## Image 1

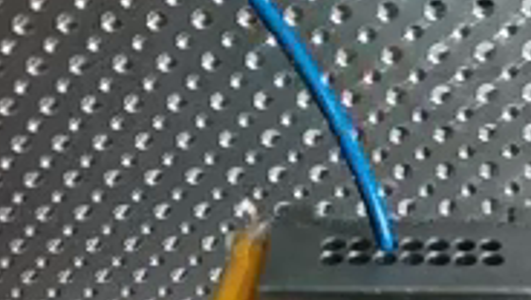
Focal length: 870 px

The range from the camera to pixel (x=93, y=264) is 467 mm.
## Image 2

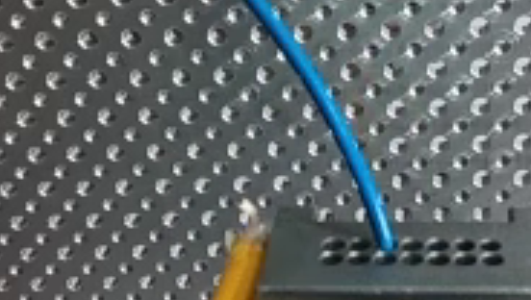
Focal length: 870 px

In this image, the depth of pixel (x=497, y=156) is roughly 410 mm.
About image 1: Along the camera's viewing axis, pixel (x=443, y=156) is 390 mm out.
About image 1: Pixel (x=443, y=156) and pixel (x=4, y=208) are 222 mm apart.
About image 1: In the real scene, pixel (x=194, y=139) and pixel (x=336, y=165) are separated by 67 mm, point to point.
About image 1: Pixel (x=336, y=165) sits 406 mm from the camera.
